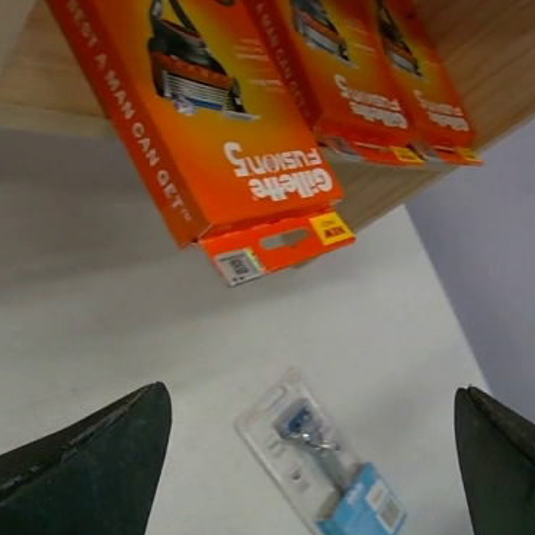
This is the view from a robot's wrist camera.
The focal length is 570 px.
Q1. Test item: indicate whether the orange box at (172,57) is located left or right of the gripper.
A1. Left.

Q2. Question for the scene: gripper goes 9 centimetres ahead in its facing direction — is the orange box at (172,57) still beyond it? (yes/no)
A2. Yes.

